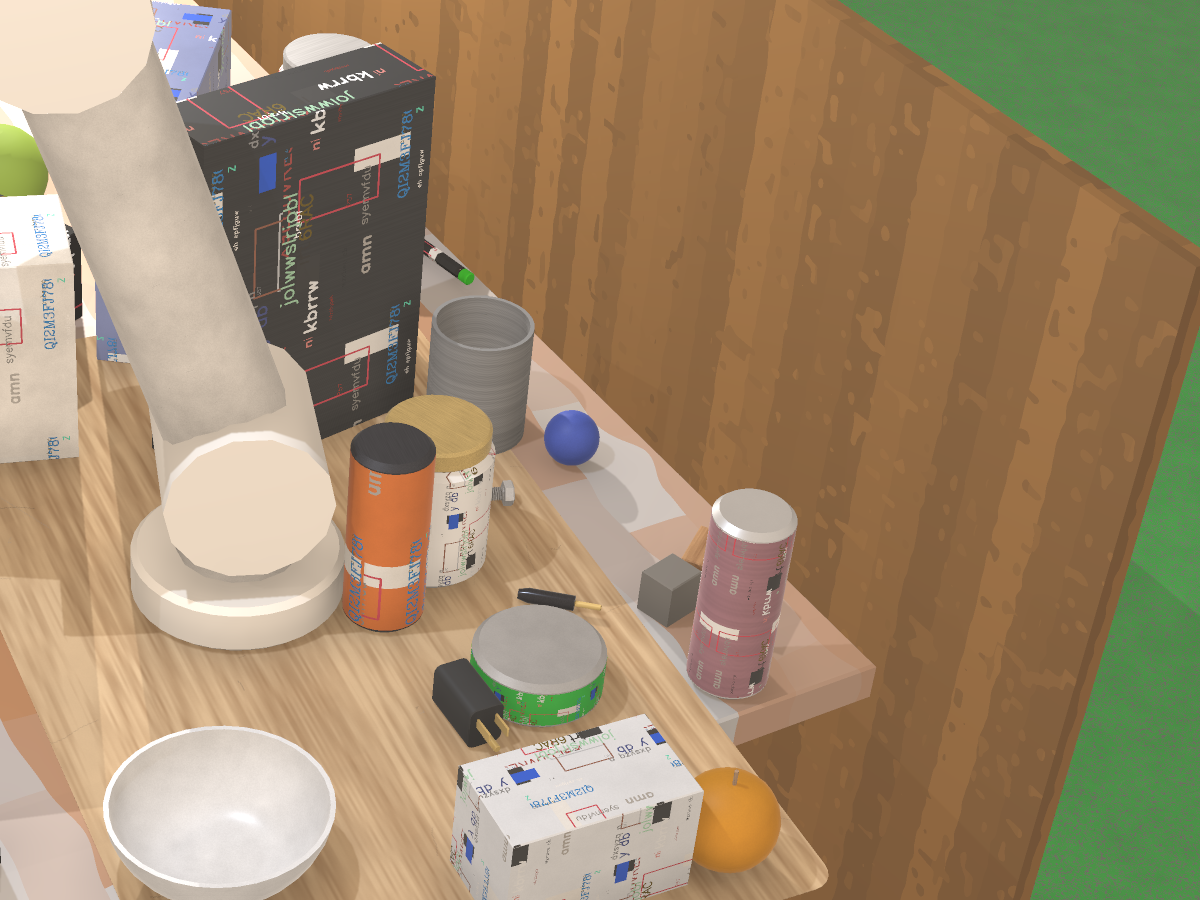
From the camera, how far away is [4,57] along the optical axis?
123.4 centimetres

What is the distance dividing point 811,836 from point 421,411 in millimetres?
679

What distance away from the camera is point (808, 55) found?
1770 mm

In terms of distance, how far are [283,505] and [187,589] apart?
93mm

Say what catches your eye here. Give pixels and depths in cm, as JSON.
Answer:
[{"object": "block", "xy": [669, 590], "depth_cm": 154.0}, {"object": "can", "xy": [741, 593], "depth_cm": 145.1}]

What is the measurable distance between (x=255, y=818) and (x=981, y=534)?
0.620 metres

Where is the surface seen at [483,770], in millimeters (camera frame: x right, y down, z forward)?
(-65, 179, 1319)

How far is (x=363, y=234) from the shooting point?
5.290 feet

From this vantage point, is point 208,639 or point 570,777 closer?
point 570,777

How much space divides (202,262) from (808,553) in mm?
721

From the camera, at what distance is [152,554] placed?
150.8 cm

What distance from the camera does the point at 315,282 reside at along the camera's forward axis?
1.603 m

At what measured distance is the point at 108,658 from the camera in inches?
58.10

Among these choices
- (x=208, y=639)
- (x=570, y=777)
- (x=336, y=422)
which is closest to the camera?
(x=570, y=777)

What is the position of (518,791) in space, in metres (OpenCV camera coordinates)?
(-0.045, 0.189, 1.308)

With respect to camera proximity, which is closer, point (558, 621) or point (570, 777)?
point (570, 777)

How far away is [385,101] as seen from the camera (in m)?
1.564

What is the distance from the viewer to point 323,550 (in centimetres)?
153.0
